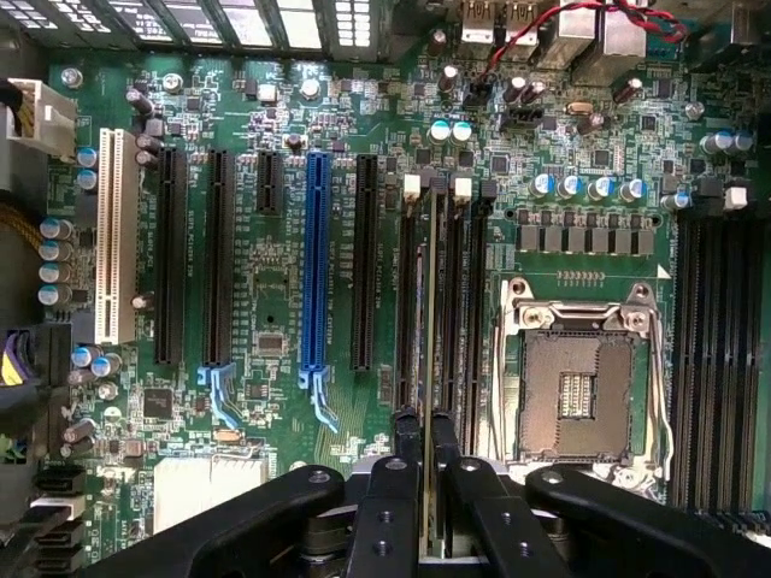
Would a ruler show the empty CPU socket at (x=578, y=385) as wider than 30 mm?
yes

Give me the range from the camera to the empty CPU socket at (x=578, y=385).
The estimated depth of the empty CPU socket at (x=578, y=385) from the camera is 209 mm.

